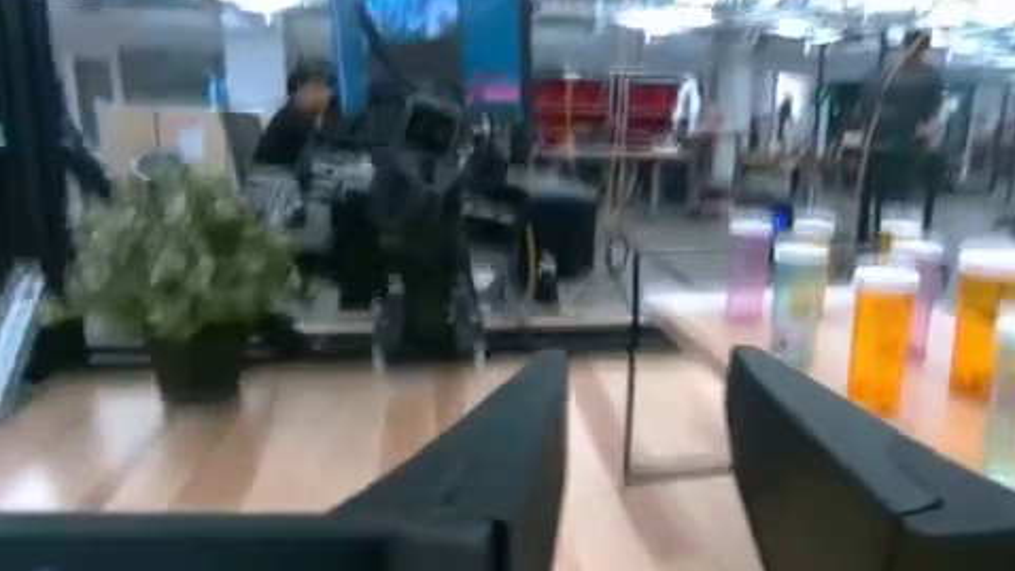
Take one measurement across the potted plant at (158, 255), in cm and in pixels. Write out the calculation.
Real span ≈ 16.5 cm
Opposite edges: (101, 203), (248, 338)
Apparent span = sqrt((248 - 101)^2 + (338 - 203)^2) = 200 px
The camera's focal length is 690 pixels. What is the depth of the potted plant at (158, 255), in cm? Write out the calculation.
Depth = focal length * real span / apparent span = 690 * 16.5 / 200 = 56.9 cm
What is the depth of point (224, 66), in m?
4.319
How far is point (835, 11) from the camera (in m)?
5.012
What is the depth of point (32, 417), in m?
0.602
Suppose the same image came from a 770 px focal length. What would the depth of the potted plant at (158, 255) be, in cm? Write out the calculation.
Depth = focal length * real span / apparent span = 770 * 16.5 / 200 = 63.5 cm
